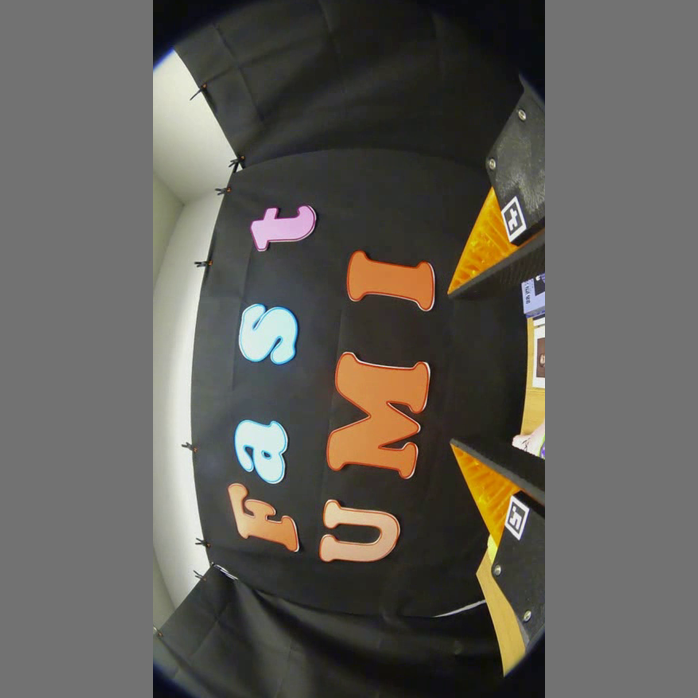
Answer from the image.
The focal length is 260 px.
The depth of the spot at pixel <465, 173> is seventy-six centimetres.
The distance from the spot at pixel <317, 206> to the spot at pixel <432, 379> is seventy-six centimetres.
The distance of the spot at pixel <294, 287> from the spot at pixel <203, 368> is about fifty-six centimetres.
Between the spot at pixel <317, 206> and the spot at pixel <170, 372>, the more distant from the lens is the spot at pixel <170, 372>.
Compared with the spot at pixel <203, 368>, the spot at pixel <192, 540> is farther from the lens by thirty-seven centimetres.
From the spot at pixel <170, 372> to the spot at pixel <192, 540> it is one hundred forty centimetres.
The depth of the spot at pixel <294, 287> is eighty-six centimetres.
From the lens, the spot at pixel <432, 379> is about seventy-four centimetres away.
